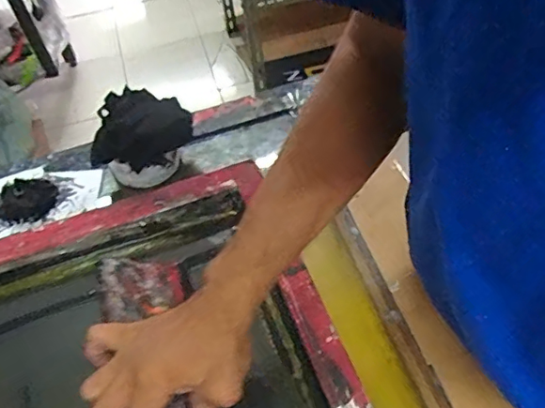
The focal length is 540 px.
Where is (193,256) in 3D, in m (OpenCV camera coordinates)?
(-0.080, 0.053, 0.541)

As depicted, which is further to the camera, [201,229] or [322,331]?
[201,229]

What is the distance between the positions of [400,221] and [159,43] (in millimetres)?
1540

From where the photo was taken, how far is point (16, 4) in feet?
4.56

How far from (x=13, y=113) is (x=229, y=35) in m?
0.78

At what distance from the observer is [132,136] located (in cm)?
54.6

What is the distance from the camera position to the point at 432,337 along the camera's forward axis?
19.01 inches

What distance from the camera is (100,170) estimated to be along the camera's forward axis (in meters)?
0.61

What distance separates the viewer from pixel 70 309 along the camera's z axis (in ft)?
1.67

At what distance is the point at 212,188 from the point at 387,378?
25.3cm

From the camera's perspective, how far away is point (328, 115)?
1.340 ft

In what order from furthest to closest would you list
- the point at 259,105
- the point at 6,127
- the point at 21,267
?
the point at 6,127, the point at 259,105, the point at 21,267

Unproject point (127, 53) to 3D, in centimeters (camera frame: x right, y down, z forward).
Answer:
(-48.2, -49.9, 179.4)

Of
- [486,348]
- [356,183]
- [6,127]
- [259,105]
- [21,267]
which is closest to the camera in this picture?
[486,348]

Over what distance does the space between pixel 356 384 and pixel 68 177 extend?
15.15 inches

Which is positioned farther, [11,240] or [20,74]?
[20,74]

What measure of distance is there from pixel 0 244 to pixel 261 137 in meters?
0.30

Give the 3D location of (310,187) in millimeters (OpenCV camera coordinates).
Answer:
(29, -13, 416)

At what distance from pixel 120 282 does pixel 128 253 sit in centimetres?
8.7

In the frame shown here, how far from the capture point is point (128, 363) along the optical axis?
387 mm

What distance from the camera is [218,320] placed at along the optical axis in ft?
1.28

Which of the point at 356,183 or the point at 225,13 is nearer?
the point at 356,183

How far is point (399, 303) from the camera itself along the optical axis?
506 millimetres
